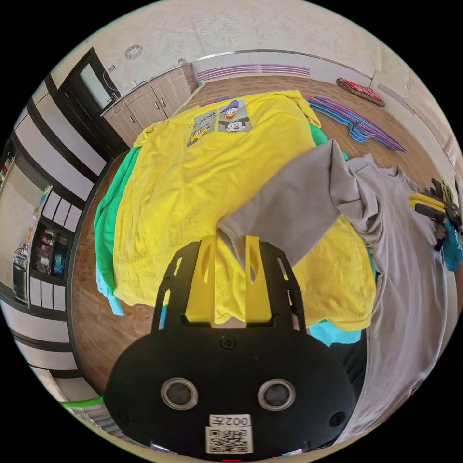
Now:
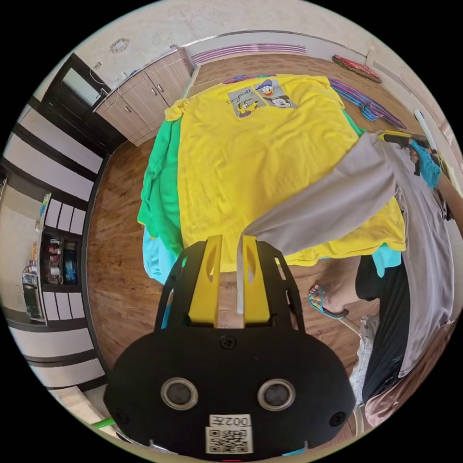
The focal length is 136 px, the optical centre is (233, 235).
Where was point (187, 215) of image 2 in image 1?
[118, 246]
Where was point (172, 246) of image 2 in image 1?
[103, 272]
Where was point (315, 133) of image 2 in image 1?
[260, 161]
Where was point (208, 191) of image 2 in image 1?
[133, 227]
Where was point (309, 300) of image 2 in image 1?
hidden
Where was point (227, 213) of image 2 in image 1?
[140, 252]
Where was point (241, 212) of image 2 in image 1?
[151, 254]
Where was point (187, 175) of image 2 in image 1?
[125, 208]
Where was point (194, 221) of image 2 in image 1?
[120, 253]
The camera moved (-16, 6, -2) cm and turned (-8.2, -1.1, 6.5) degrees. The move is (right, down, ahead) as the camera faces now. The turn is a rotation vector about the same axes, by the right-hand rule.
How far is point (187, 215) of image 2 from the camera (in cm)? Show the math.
In image 1: (118, 246)
Lens distortion: too large to triangulate
Depth by eye ≈ 27.2 cm
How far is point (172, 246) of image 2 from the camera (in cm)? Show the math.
In image 1: (103, 272)
Lens distortion: too large to triangulate
Depth by eye ≈ 25.0 cm
